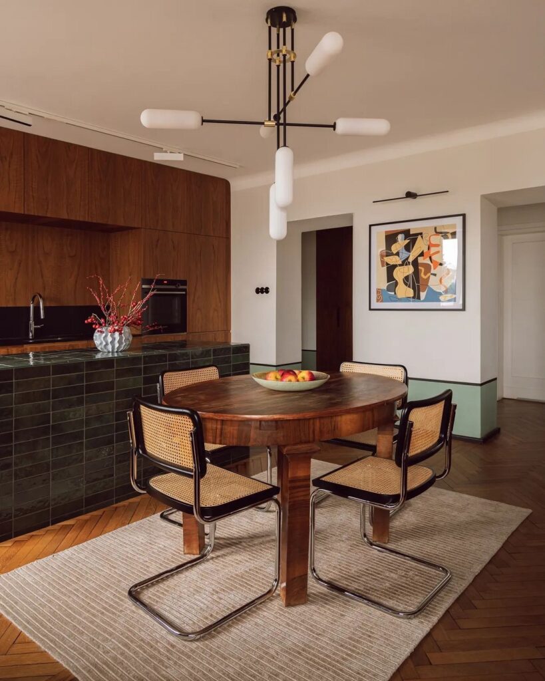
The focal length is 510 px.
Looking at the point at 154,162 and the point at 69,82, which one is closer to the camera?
the point at 69,82

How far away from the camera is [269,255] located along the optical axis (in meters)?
5.77

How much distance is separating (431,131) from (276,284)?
2218 millimetres

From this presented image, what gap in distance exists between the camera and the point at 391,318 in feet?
16.1

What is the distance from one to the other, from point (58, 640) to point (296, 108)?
3604 millimetres

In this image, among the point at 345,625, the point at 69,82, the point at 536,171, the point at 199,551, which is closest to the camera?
the point at 345,625

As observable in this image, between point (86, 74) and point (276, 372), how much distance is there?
2.32 m

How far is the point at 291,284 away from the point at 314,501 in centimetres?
396

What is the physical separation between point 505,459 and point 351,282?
405cm

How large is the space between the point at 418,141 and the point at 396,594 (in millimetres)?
3805

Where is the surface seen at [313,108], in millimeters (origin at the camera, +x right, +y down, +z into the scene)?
(309, -1744, 3854)

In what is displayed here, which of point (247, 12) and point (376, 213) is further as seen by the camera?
point (376, 213)

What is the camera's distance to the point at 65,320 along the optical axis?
528 centimetres

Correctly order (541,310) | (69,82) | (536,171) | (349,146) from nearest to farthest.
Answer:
(69,82) → (536,171) → (349,146) → (541,310)

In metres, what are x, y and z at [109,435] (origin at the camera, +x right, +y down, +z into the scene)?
(-1.00, 0.58, 3.15)

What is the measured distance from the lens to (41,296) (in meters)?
5.04

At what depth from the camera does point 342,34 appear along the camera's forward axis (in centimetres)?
280

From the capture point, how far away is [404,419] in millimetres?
1979

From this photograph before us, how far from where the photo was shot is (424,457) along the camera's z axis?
2162 mm

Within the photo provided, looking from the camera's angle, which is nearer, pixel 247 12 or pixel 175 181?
pixel 247 12

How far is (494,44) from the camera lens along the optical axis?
2.90 m

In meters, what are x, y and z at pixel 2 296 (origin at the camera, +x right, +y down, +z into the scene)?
(-2.49, -0.40, 4.75)

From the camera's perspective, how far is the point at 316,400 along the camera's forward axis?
2225 mm
